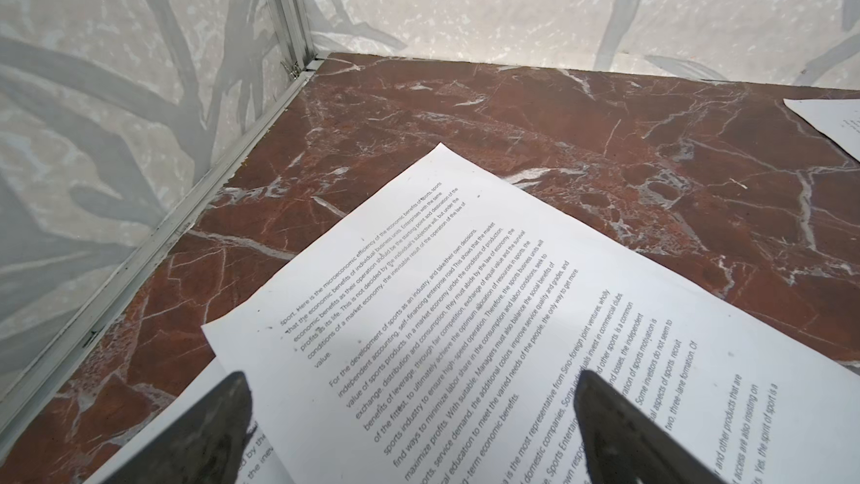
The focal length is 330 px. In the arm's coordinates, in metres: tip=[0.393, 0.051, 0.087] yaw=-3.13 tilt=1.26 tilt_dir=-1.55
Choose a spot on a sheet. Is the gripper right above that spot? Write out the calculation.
Sheet: pixel (418, 341)
Going straight down, the gripper lands at: (416, 454)
Error right in the image ≈ 0.002 m
Error up in the image ≈ 0.048 m
Image right, in the arm's axes = (cos(yaw), sin(yaw)) = (cos(-3.13), sin(-3.13)) = (-1.000, -0.012)
Image up, in the arm's axes = (-sin(yaw), cos(yaw)) = (0.012, -1.000)
Move = error right × image right + error up × image up = 0.002 × (-1.000, -0.012) + 0.048 × (0.012, -1.000) = (-0.001, -0.048) m
New position = tip + move = (0.393, 0.051) + (-0.001, -0.048) = (0.392, 0.003) m
Distance to move = √((-0.001)² + (-0.048)²) = 0.048 m
Lined up (within 0.02 m)? 0.048 ≥ 0.02, so no
